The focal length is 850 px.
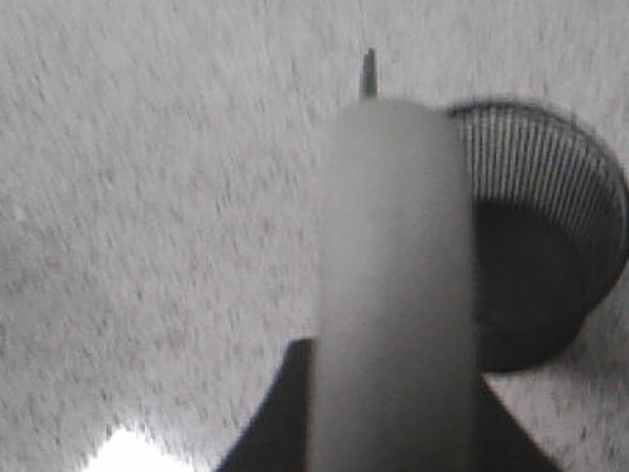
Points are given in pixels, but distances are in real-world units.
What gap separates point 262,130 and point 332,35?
6.3 centimetres

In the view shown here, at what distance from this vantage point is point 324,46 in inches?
17.08

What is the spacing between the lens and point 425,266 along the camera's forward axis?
0.210 ft

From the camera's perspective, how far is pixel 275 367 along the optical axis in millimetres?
376

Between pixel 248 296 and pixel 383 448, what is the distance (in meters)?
0.331

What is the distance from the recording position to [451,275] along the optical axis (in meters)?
0.065

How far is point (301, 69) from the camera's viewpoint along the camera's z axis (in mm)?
432

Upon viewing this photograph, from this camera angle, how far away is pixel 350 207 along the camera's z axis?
6.7 cm

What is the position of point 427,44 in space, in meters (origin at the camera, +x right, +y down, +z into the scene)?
(0.057, -0.097, 0.424)

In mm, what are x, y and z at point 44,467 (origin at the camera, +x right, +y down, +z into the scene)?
(-113, 96, 381)

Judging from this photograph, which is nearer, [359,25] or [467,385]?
[467,385]

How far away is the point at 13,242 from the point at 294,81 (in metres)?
0.155

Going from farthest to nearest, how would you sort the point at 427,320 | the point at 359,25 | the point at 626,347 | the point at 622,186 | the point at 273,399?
the point at 359,25 > the point at 626,347 > the point at 622,186 > the point at 273,399 > the point at 427,320

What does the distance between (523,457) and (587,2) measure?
38.3 cm

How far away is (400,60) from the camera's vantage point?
42.3cm

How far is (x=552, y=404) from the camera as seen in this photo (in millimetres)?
357

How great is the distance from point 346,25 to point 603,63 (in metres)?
0.131

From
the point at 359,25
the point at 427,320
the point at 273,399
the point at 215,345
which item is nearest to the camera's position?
the point at 427,320

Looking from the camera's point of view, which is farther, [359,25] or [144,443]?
[359,25]

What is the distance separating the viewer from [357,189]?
0.222 ft

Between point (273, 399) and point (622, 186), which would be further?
point (622, 186)

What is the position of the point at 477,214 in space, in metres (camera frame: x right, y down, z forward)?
(0.073, -0.010, 0.380)

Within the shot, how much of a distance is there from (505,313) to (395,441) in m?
0.309
